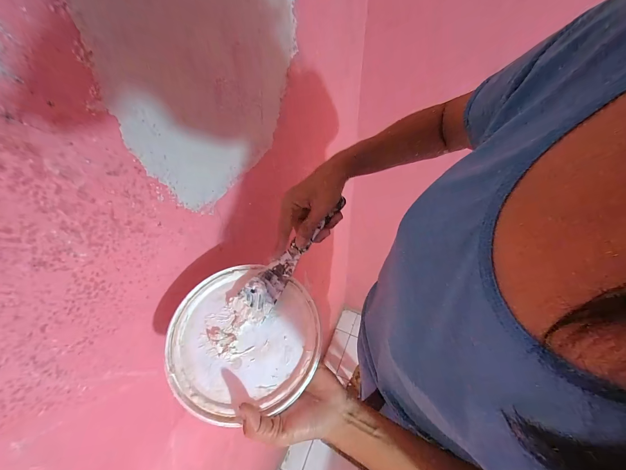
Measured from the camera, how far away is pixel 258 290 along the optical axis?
33.7 centimetres

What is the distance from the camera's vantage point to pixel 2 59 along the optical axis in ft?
0.573

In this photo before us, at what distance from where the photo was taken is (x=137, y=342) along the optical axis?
351 mm

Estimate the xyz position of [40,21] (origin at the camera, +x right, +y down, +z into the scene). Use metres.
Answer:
(-0.192, -0.150, 0.186)

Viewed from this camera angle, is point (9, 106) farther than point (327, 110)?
No

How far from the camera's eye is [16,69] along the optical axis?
0.182 metres

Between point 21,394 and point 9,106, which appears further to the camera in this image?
point 21,394

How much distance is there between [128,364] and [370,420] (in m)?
0.314

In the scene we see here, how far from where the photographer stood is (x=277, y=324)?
329mm

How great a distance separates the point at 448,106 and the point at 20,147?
0.480 m

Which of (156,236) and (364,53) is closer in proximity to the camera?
(156,236)

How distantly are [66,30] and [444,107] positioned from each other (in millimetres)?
432

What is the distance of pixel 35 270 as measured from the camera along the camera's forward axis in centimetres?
22.7

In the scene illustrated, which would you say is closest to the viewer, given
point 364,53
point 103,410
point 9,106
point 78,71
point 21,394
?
point 9,106

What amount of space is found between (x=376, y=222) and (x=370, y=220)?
0.142ft

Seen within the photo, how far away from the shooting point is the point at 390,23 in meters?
0.748

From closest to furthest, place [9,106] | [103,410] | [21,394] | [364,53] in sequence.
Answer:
[9,106]
[21,394]
[103,410]
[364,53]

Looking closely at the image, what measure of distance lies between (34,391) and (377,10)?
3.097 ft

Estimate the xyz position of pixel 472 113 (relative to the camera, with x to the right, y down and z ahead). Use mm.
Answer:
(183, -139, 302)

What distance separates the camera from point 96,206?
0.256 metres

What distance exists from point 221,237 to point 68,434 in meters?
0.293

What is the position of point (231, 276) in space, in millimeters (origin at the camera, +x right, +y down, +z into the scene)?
(-110, 57, 359)

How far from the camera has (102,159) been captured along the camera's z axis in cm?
24.8
